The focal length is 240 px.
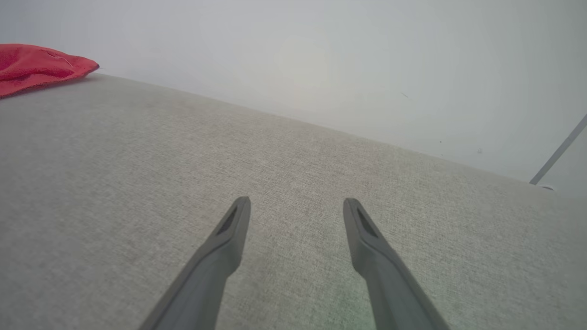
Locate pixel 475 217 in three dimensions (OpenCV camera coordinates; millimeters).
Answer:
(150, 43, 193)

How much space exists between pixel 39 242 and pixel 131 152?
3.78 inches

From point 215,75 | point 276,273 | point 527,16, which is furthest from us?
point 215,75

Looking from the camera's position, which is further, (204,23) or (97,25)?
(97,25)

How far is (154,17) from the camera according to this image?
0.456 metres

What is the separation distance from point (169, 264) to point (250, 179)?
85mm

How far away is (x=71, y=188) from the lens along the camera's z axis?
0.173 m

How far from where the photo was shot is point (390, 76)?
37.3cm

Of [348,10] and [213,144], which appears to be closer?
[213,144]

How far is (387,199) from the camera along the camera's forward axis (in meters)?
0.197

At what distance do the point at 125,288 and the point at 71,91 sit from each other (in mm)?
356

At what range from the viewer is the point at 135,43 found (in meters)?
0.508

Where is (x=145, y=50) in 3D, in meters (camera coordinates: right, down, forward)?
(-0.327, -0.253, 0.508)

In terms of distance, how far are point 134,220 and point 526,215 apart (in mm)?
320

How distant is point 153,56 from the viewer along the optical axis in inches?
20.00

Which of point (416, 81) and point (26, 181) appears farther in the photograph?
point (416, 81)

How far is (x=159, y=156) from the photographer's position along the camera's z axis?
0.211 m

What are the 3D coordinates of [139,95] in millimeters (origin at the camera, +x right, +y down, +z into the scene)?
(-220, -98, 331)

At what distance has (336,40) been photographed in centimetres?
37.0

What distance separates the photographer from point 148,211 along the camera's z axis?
16.2cm

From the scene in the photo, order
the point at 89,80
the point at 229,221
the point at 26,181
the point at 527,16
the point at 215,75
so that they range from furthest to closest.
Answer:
the point at 215,75
the point at 89,80
the point at 527,16
the point at 26,181
the point at 229,221

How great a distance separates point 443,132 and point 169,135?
15.94 inches

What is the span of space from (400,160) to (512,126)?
24.4 cm
